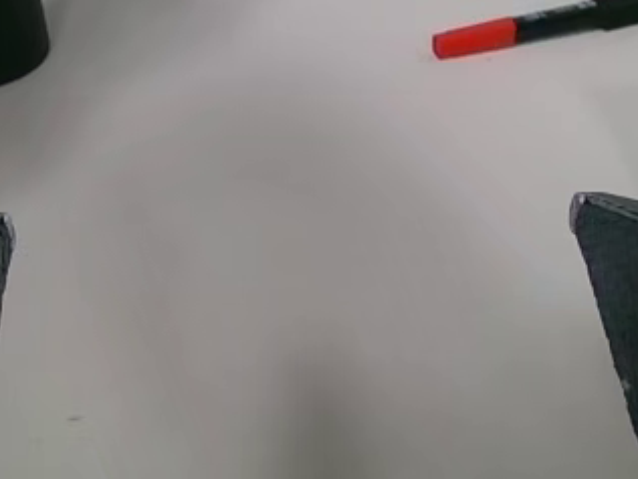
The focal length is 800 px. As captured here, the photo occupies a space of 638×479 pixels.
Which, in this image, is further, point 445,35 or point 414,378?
point 445,35

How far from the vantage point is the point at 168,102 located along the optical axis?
1.020 ft

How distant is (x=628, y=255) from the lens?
93mm

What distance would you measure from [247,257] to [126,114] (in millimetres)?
105

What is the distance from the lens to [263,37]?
347mm

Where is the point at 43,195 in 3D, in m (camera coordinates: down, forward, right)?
(-0.015, 0.269, -0.096)

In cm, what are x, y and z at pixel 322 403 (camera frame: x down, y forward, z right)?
(3.9, 19.6, 0.0)

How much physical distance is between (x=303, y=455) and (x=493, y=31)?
0.656ft

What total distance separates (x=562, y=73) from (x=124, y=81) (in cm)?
17.3

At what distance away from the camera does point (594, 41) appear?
32.1 cm

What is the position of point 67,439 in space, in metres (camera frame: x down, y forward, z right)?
(0.049, 0.191, -0.061)

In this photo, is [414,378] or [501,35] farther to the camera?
[501,35]

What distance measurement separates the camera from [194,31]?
356 mm

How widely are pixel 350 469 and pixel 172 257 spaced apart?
8.8 cm

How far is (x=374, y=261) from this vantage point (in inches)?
9.13

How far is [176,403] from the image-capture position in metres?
0.20

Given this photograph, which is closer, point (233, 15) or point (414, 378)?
point (414, 378)

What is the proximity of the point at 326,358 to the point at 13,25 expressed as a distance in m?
0.21

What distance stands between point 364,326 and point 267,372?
29 millimetres

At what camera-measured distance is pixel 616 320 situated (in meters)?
0.10

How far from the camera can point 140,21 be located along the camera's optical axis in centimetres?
36.7
